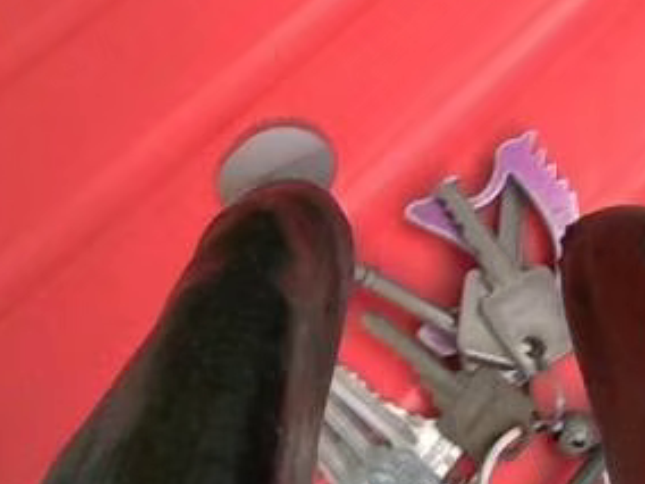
(1) Length of the straight line joining the point at (105, 96) and the point at (132, 51) in centimeters?
Solution: Best guess: 1.5 cm.
(2) The point at (19, 57) is how far from the camera in centimeters?
Solution: About 25.3 cm from the camera.
(3) Judging by depth only, is the point at (375, 260) nearer to the viewer than the point at (312, 196)? Answer yes or no.
Solution: No.
(4) From the camera, how far is the point at (21, 14) in centimeters?
Solution: Its depth is about 25.6 cm.
(5) Along the viewing direction, how far away is the point at (105, 96) in centimeters?
Solution: Estimated at 24.9 cm.
(6) Quick check: how far is the point at (375, 260) from the point at (312, 196) in centimeters?
Solution: ~13.8 cm
(7) What distance separates the point at (19, 57) from the point at (550, 128) in centimeters?
Solution: About 14.5 cm apart.
